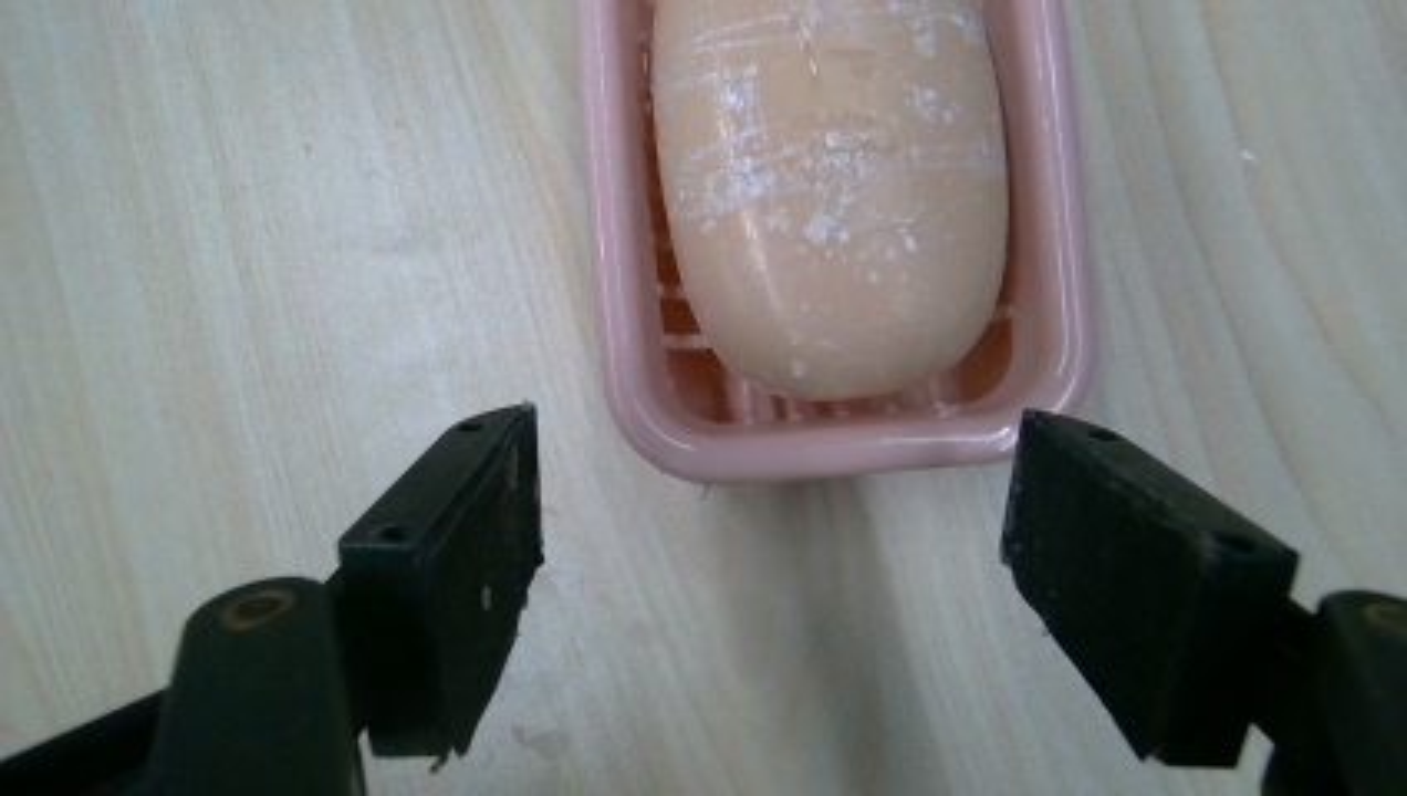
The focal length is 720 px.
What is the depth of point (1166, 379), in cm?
15.3
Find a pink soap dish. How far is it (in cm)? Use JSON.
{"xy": [721, 432], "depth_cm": 12.4}
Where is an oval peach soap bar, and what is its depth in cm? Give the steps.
Location: (827, 111)
Endpoints: (665, 200), (1007, 200)
Apparent size = 1007 − 665 = 342 px
Real size ≈ 5.6 cm
Depth = focal length × real size / apparent size = 720 × 5.6 / 342 = 11.8 cm
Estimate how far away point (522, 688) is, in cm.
15.7
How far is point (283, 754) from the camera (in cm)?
4.9
